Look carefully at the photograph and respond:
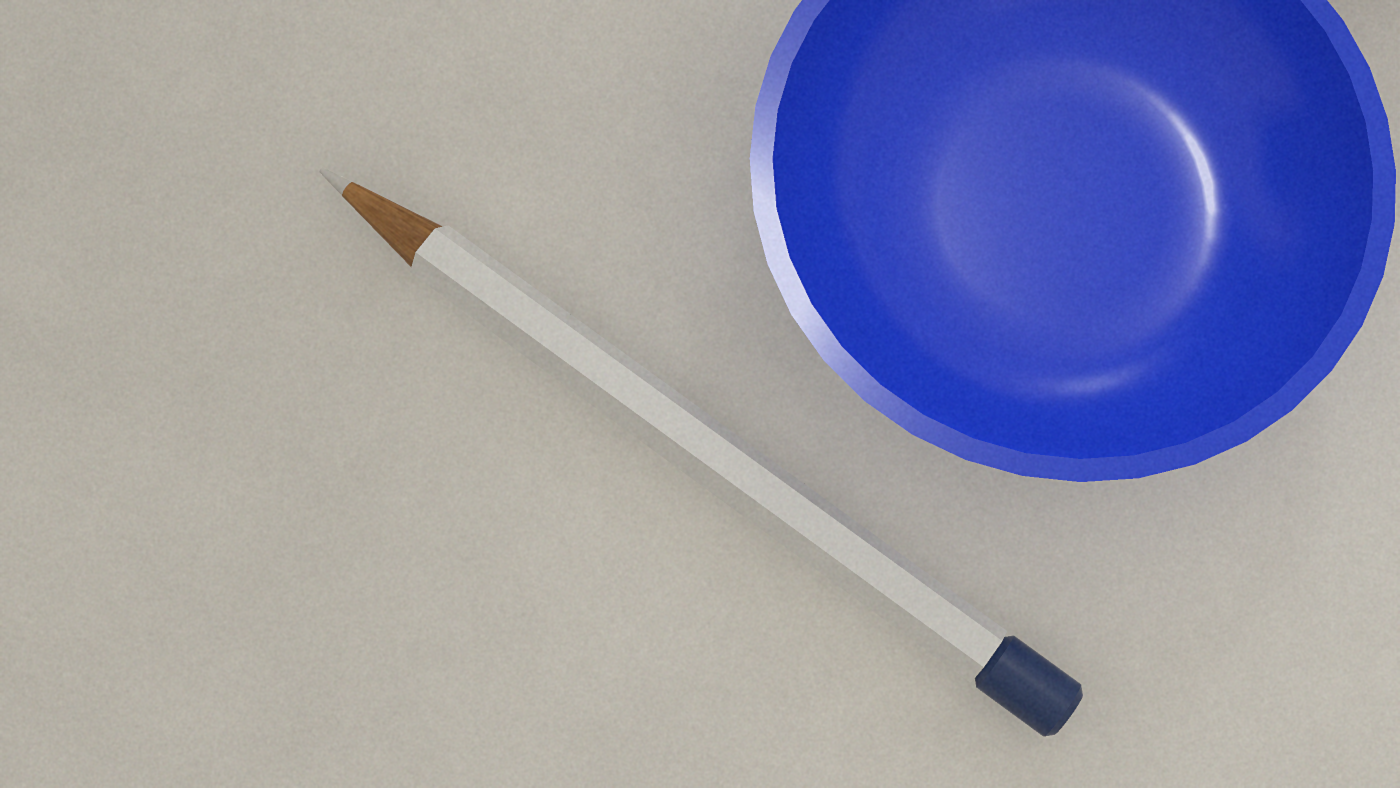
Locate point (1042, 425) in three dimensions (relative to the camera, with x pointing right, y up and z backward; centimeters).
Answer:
(4.6, -0.4, -25.5)

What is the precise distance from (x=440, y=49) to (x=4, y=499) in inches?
3.47

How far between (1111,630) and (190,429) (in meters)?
0.13

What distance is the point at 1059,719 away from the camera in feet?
0.81

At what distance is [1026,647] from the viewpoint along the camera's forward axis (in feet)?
0.83

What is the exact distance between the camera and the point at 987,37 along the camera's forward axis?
274 mm

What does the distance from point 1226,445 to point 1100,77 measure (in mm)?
61

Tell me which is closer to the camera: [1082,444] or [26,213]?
[1082,444]

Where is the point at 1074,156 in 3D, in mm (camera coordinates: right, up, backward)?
(53, 34, -271)

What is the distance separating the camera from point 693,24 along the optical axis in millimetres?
280

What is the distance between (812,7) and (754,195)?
0.03 meters

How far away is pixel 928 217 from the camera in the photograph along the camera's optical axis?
0.27 meters

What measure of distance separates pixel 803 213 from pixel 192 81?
0.302 ft

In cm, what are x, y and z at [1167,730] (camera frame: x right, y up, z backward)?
(6.3, -4.5, -25.6)

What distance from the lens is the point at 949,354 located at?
0.863 ft

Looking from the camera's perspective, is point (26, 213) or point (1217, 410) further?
point (26, 213)

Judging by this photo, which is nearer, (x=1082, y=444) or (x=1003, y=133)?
(x=1082, y=444)

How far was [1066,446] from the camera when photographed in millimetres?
250

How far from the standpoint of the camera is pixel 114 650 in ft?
0.85

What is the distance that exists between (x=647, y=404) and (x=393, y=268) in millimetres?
43

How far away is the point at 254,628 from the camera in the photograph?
0.26m
